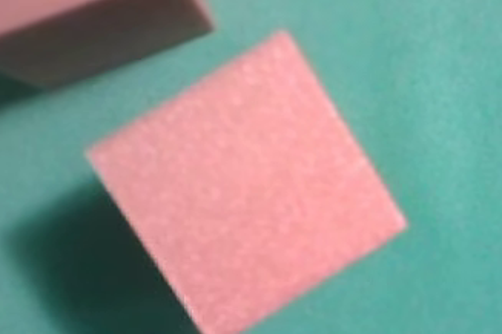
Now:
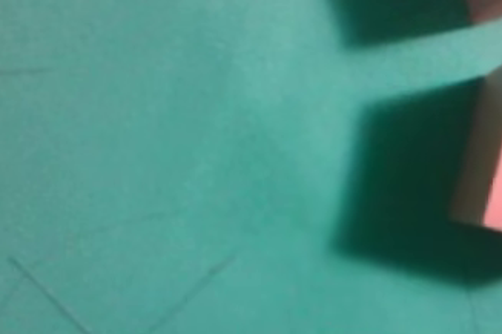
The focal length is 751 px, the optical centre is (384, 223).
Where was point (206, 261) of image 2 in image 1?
out of view
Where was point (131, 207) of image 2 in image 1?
out of view
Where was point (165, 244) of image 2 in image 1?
out of view
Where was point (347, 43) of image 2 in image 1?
out of view
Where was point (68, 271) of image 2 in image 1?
out of view
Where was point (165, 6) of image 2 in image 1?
out of view
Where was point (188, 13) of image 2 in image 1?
out of view
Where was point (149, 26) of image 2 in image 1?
out of view
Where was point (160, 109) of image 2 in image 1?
out of view
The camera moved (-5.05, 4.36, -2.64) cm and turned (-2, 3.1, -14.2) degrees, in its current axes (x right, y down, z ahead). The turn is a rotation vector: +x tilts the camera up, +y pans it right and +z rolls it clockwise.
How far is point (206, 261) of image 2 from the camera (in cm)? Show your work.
Same point in image 1: out of view, so can't triangulate
Estimated depth ≈ 14.7 cm
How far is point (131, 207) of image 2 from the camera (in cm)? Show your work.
Same point in image 1: out of view, so can't triangulate
Estimated depth ≈ 14.5 cm
